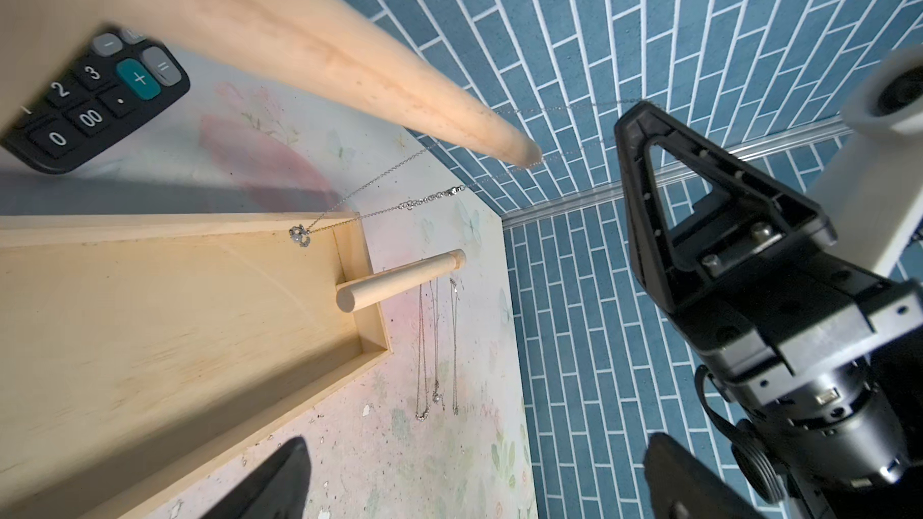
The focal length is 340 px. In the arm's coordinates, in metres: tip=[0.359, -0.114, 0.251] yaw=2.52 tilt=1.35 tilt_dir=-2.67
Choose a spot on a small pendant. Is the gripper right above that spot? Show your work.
Small pendant: at (299, 234)
Where the gripper would land: (79, 461)
Offset right in the image ≈ 0.073 m
Offset up in the image ≈ 0.179 m
Image right, in the arm's axes = (cos(yaw), sin(yaw)) = (cos(2.52), sin(2.52)) = (-0.813, 0.582)
Image up, in the arm's axes = (-sin(yaw), cos(yaw)) = (-0.582, -0.813)
Move = offset right × image right + offset up × image up = 0.073 × (-0.813, 0.582) + 0.179 × (-0.582, -0.813) = (-0.164, -0.103) m
Goal = tip + move = (0.359, -0.114) + (-0.164, -0.103) = (0.195, -0.217) m
Length of the move = √((-0.164)² + (-0.103)²) = 0.194 m
Lined up (within 0.02 m)? 0.194 ≥ 0.02, so no
